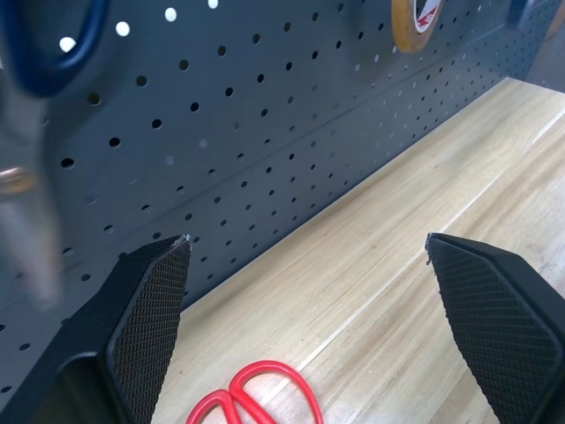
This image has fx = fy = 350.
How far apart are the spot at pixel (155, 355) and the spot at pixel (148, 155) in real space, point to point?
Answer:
0.143 m
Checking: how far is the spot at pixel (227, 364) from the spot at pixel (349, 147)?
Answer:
0.219 m
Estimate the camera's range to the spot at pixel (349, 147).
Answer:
0.335 m
